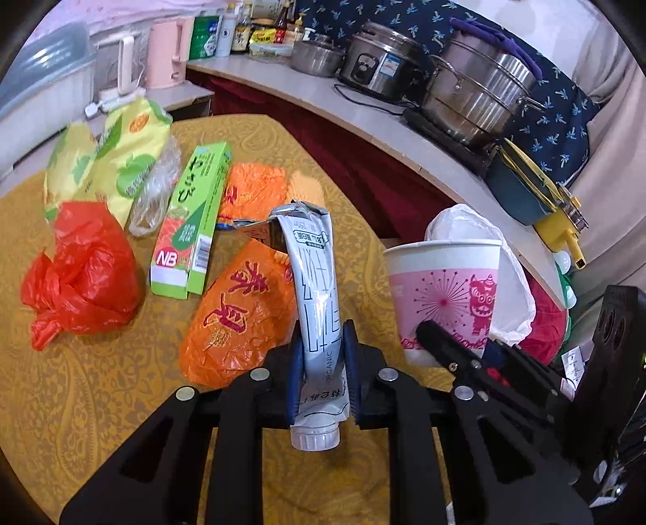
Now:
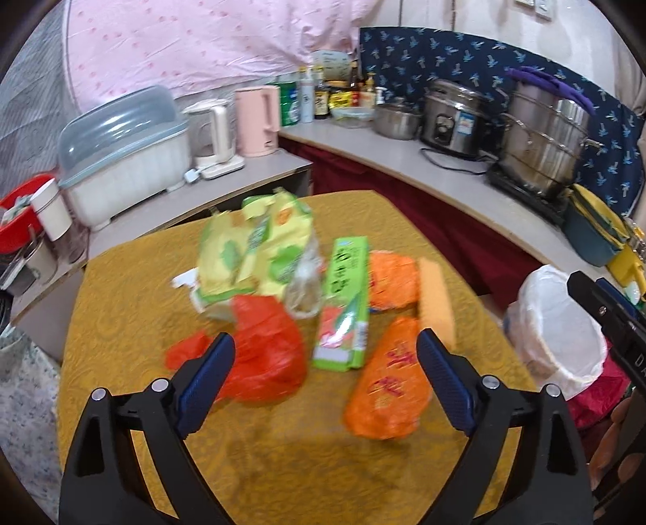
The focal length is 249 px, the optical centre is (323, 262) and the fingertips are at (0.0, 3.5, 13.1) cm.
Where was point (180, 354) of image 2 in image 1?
[27, 281]
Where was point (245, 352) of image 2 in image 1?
[67, 269]
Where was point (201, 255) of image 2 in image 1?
[51, 169]
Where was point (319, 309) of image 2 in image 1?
[160, 222]
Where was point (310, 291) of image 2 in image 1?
[157, 204]
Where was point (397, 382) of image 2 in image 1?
[239, 313]
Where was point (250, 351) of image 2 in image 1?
[72, 268]
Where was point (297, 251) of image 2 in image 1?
[149, 161]
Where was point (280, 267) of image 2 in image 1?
[129, 180]
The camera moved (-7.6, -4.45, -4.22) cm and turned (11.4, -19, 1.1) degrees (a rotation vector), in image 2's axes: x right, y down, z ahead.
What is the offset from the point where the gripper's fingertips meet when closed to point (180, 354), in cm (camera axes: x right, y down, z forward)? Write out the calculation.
Same point in image 1: (27, 281)
Lens distortion: too large to triangulate
Depth ≈ 21.2 cm
Right of the camera ≈ -14.7 cm
Down from the camera ≈ 9.5 cm
Offset = (right, down, depth) - fingertips = (-14.7, 9.5, 21.2) - (0.0, 3.5, 13.1) = (-14.7, 6.0, 8.1) cm
Between the fingers? no
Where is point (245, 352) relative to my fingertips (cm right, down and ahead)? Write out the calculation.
Same point in image 1: (67, 269)
Lens distortion: too large to triangulate
Depth ≈ 20.4 cm
Right of the camera ≈ -7.0 cm
Down from the camera ≈ 8.1 cm
Offset = (right, down, depth) - fingertips = (-7.0, 8.1, 20.4) - (0.0, 3.5, 13.1) = (-7.0, 4.6, 7.3) cm
Between the fingers? no
